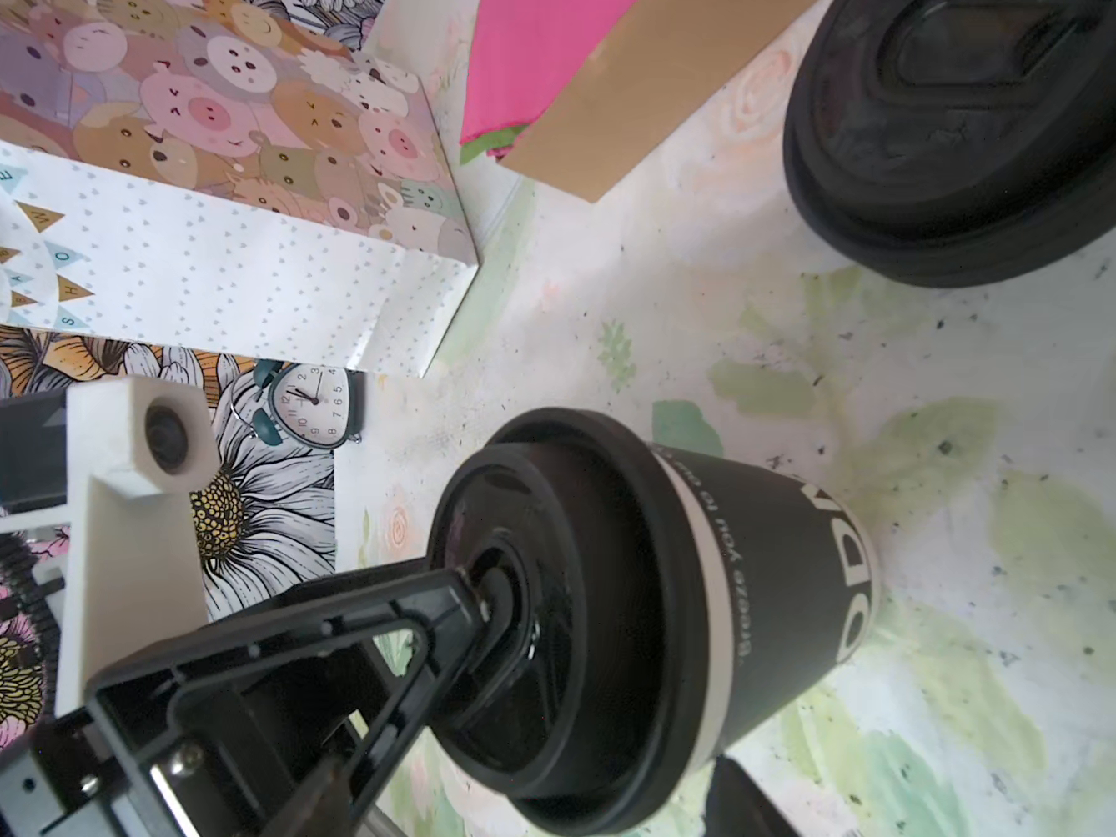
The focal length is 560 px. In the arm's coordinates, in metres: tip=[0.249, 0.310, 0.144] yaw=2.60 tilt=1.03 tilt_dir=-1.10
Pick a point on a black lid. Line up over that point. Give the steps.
Black lid: at (1017, 77)
Going straight down, the gripper lands at: (593, 758)
Offset right in the image ≈ 0.039 m
Offset up in the image ≈ 0.132 m
Image right, in the arm's axes = (cos(yaw), sin(yaw)) = (cos(2.60), sin(2.60)) = (-0.857, 0.516)
Image up, in the arm's axes = (-sin(yaw), cos(yaw)) = (-0.516, -0.857)
Move = offset right * image right + offset up * image up = 0.039 * (-0.857, 0.516) + 0.132 * (-0.516, -0.857) = (-0.102, -0.093) m
Target = tip + move = (0.249, 0.310) + (-0.102, -0.093) = (0.147, 0.217) m
Length of the move = sqrt((-0.102)^2 + (-0.093)^2) = 0.138 m
Already lined up (within 0.02 m)? 0.138 >= 0.02, so no
